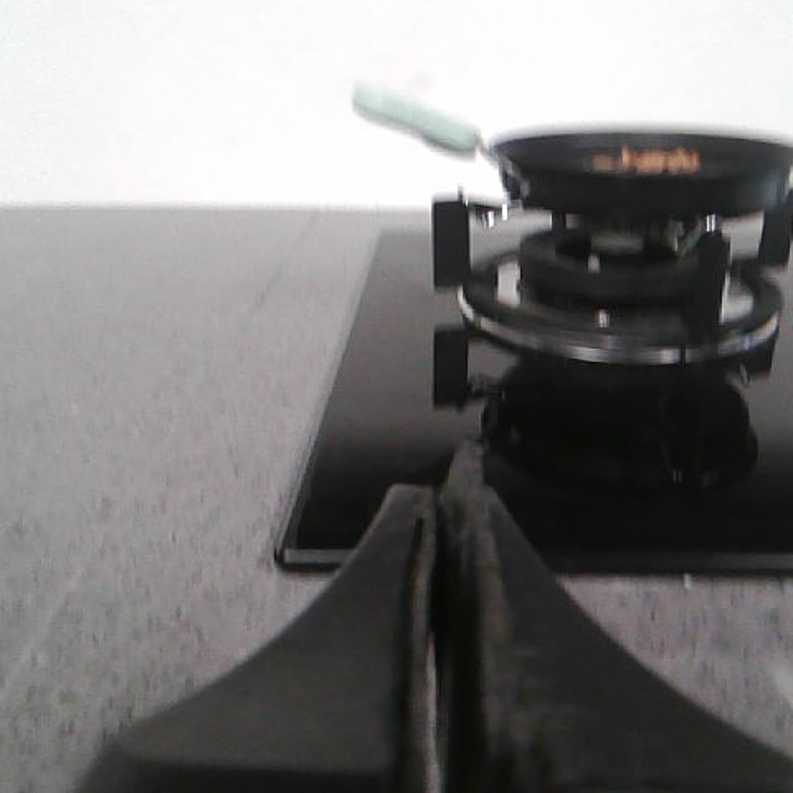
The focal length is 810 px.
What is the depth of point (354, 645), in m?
0.074
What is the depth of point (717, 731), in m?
0.062
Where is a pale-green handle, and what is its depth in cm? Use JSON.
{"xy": [380, 106], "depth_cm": 36.6}
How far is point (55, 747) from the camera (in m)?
0.189
